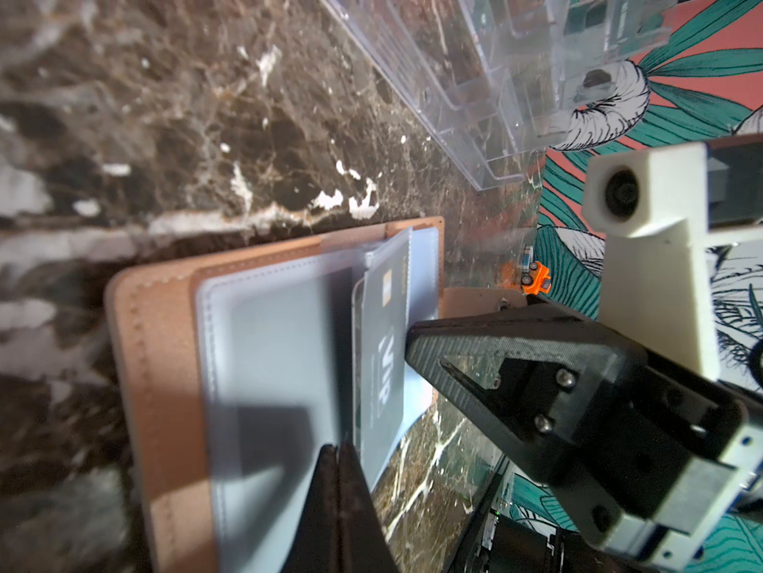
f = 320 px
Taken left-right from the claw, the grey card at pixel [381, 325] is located 0.016 m right.
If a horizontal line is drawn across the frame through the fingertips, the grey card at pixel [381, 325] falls above it.
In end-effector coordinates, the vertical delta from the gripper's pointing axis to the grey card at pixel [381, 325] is 0.021 m up.
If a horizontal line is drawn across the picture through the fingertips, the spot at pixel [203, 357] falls above it.
